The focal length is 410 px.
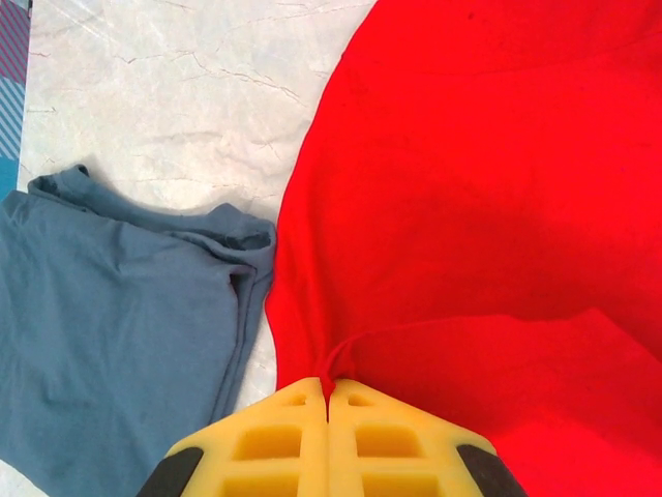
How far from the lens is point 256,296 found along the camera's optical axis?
10.91 inches

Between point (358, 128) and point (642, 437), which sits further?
point (358, 128)

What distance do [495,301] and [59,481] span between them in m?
0.32

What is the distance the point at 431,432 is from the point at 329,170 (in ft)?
0.70

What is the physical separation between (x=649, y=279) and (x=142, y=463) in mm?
332

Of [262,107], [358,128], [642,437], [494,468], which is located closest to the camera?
[494,468]

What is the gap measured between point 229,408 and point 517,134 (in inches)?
10.02

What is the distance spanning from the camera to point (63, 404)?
30.8 centimetres

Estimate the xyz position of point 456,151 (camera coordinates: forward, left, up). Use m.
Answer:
(0.240, -0.078, 0.058)

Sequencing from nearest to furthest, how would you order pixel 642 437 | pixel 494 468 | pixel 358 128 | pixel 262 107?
1. pixel 494 468
2. pixel 642 437
3. pixel 358 128
4. pixel 262 107

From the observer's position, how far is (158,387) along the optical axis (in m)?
0.29

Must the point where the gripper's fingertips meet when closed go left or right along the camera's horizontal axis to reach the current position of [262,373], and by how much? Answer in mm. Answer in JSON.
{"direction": "left", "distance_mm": 45}

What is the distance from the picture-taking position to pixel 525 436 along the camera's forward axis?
19.6cm

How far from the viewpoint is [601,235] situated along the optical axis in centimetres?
21.2

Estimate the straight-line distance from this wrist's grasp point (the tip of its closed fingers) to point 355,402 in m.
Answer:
0.01

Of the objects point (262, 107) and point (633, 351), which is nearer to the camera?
point (633, 351)

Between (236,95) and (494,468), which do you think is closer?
(494,468)

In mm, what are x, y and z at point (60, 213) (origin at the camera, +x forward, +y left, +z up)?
(314, 207, 28)

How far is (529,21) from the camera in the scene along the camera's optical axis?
0.775 ft

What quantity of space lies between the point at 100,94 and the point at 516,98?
1.102ft

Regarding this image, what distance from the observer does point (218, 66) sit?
0.31 meters

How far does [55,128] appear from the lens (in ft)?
1.22

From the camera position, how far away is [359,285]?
252 millimetres

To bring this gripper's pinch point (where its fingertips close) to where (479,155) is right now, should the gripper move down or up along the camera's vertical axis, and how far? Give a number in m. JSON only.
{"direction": "up", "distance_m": 0.090}

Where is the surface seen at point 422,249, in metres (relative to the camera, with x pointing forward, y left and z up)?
(0.242, -0.058, 0.001)

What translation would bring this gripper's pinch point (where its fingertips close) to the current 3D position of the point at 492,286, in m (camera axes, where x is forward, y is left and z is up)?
(0.136, -0.094, 0.015)

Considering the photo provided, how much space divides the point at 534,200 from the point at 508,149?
0.107 feet
